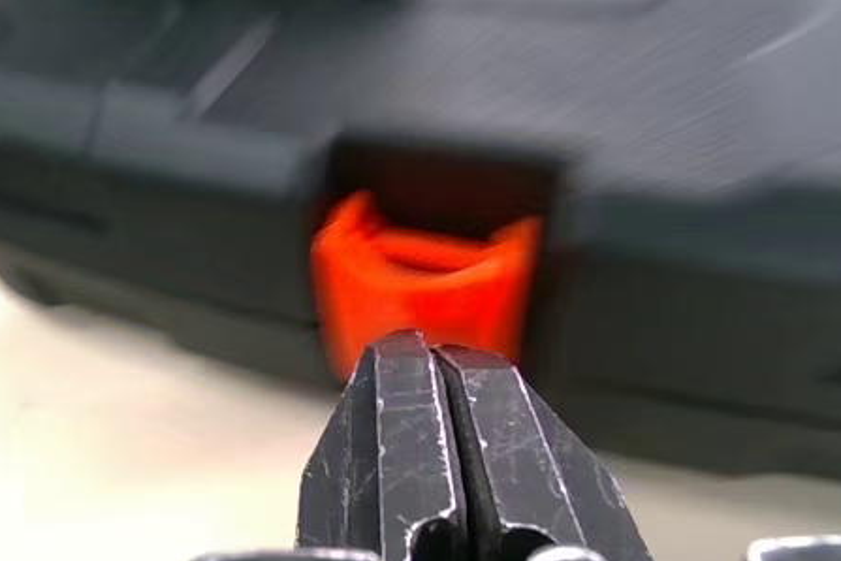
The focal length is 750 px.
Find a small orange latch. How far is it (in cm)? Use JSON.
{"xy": [382, 277], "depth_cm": 10.0}
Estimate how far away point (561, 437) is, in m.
0.073
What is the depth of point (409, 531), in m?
0.061
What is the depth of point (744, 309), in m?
0.099
